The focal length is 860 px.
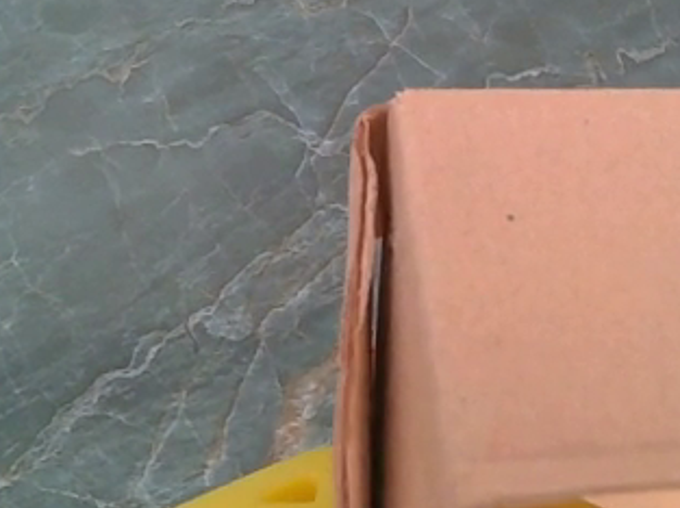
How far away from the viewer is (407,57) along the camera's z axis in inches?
8.33

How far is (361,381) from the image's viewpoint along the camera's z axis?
0.215 ft

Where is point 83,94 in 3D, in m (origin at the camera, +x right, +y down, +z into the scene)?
(-0.063, -0.039, 0.209)

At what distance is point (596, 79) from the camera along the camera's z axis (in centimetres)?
20.9

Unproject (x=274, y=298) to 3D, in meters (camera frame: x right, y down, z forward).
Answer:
(-0.014, 0.009, 0.192)

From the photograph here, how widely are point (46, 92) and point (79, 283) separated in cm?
5.1

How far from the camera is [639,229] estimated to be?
60 mm

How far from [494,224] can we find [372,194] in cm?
1.1

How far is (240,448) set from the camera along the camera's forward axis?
0.595ft

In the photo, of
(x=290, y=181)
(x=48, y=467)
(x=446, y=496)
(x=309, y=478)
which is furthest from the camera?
(x=290, y=181)

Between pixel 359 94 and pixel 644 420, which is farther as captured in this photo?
pixel 359 94

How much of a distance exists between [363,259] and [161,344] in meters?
0.131

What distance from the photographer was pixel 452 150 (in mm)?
65

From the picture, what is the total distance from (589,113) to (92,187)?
0.509 feet

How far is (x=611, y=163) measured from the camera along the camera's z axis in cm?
6.4

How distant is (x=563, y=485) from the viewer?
4.9 cm

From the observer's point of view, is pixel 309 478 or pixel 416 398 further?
pixel 309 478

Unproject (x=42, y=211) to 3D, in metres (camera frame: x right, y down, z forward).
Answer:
(-0.068, -0.010, 0.199)

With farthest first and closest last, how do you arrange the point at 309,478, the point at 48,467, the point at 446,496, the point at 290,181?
the point at 290,181 → the point at 48,467 → the point at 309,478 → the point at 446,496

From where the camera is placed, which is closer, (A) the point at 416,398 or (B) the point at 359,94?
(A) the point at 416,398

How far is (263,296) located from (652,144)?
0.134m

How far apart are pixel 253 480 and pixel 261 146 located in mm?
129

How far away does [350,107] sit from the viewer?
0.679ft
